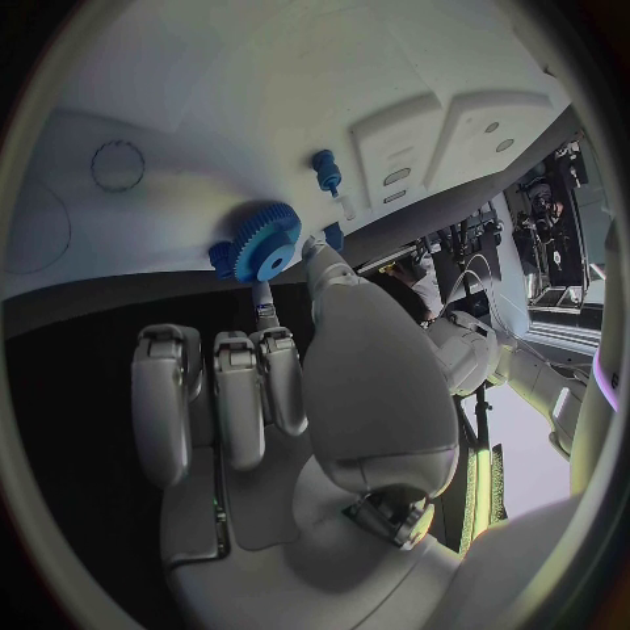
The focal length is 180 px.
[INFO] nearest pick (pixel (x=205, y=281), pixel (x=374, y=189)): pixel (x=374, y=189)
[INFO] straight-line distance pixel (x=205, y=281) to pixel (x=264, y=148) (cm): 17.4
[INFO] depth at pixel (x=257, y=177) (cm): 8.5
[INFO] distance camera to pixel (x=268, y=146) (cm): 6.8
